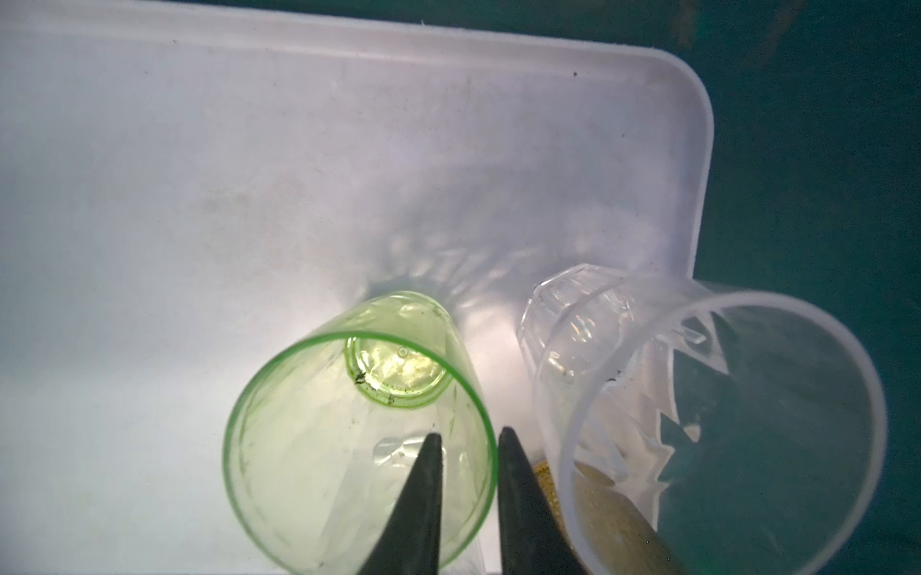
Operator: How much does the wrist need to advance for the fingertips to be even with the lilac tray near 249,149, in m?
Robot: Looks like 0.09 metres.
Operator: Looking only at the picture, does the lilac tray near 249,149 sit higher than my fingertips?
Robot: Yes.
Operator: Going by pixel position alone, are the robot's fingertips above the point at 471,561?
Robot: Yes.
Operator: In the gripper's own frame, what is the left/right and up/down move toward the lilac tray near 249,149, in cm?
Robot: It's 9 centimetres to the left and 7 centimetres up in the gripper's frame.
